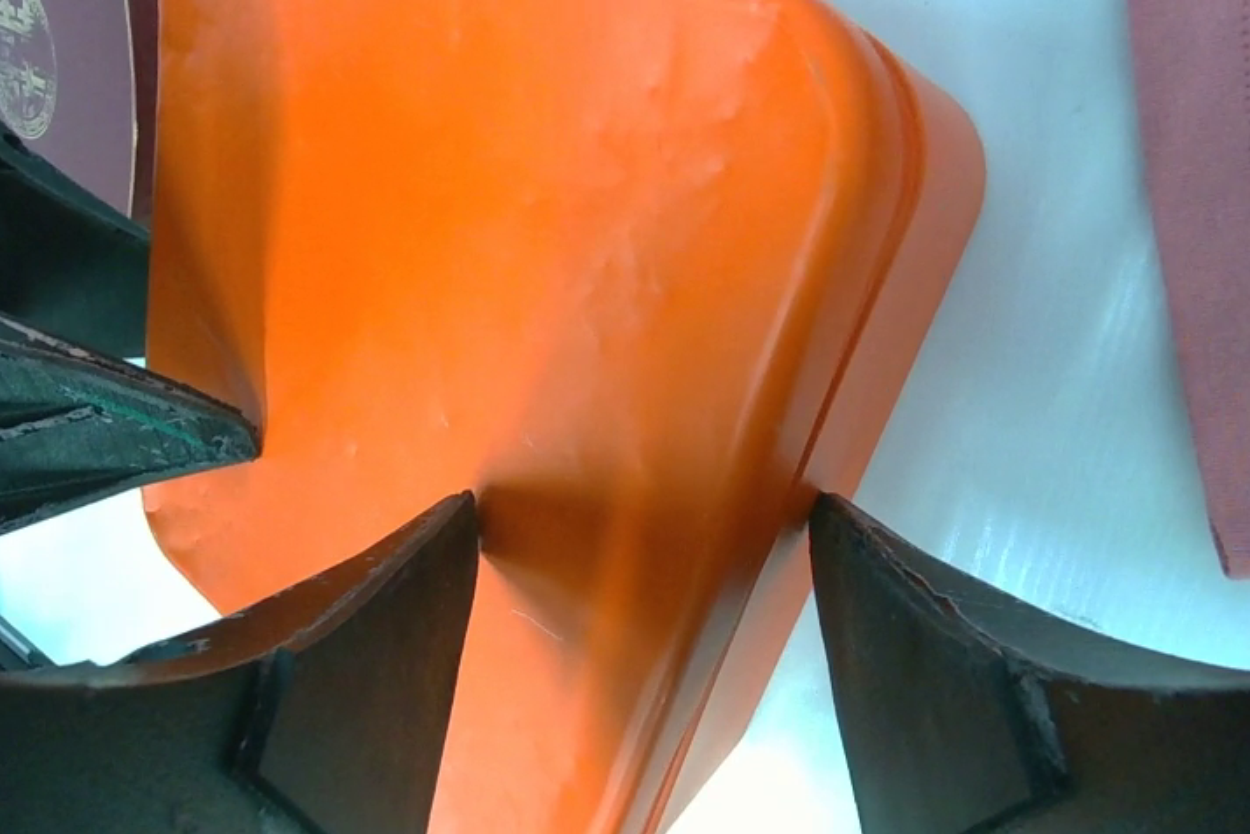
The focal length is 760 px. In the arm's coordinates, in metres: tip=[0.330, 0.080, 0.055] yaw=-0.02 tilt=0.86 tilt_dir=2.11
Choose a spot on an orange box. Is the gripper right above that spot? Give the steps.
Orange box: at (561, 232)
Going straight down, the gripper lands at: (639, 508)
Gap right in the picture ≈ -0.009 m
Gap up in the picture ≈ 0.052 m
Picture right, in the arm's axes = (cos(yaw), sin(yaw)) = (cos(-0.02), sin(-0.02)) = (1.000, -0.020)
Picture up, in the arm's axes = (-sin(yaw), cos(yaw)) = (0.020, 1.000)
Move = gap right · picture right + gap up · picture up = -0.009 · (1.000, -0.020) + 0.052 · (0.020, 1.000) = (-0.008, 0.052) m
Target = tip + move = (0.330, 0.080) + (-0.008, 0.052) = (0.322, 0.132) m
Length of the move = √((-0.008)² + 0.052²) = 0.053 m
Lined up (within 0.02 m)? 0.053 ≥ 0.02, so no
